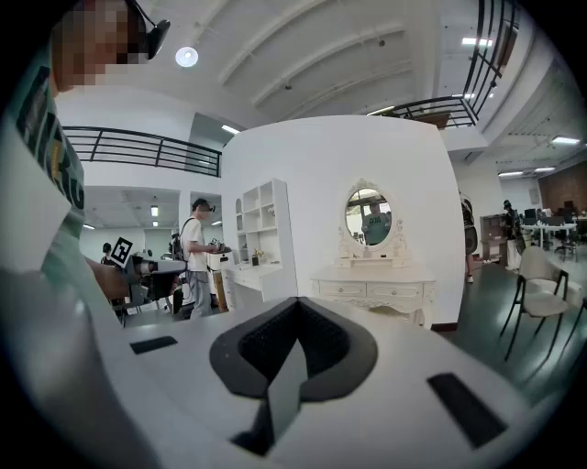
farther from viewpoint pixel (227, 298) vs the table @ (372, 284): pixel (227, 298)
